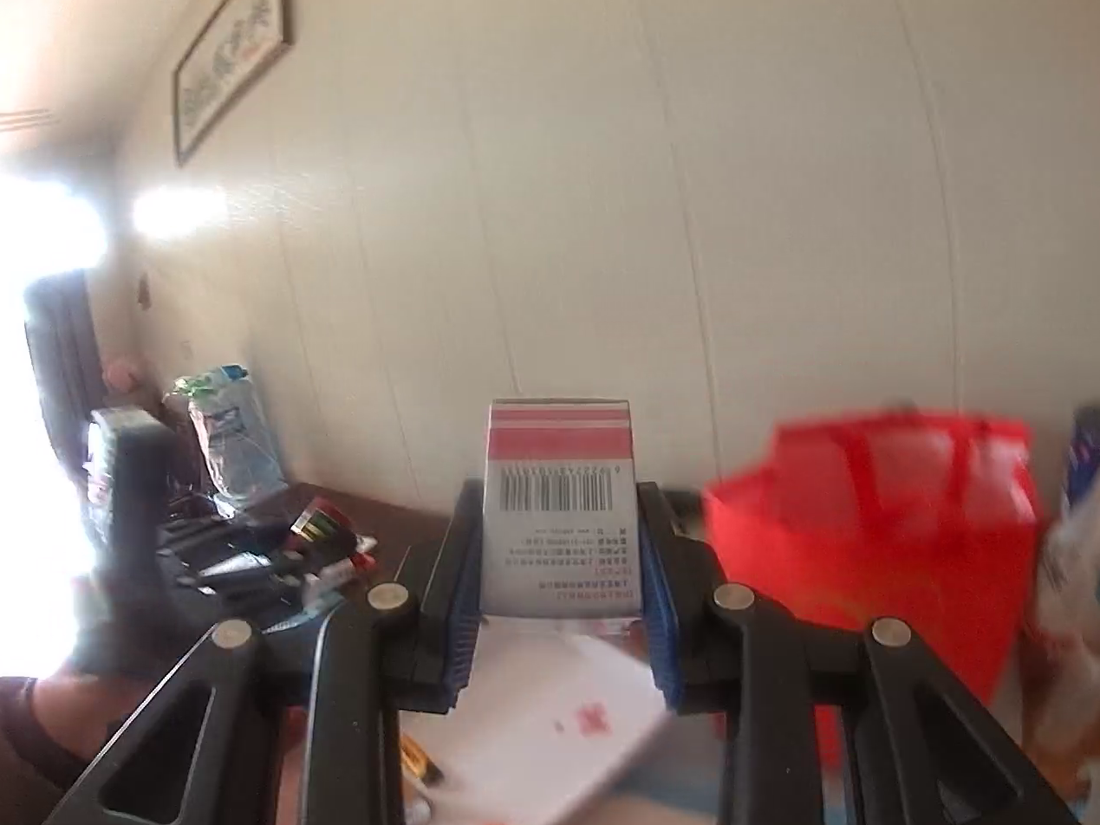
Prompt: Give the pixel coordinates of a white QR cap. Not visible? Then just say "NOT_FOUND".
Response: NOT_FOUND

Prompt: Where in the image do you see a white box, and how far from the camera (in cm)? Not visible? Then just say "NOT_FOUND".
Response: [561, 505], 11.1 cm

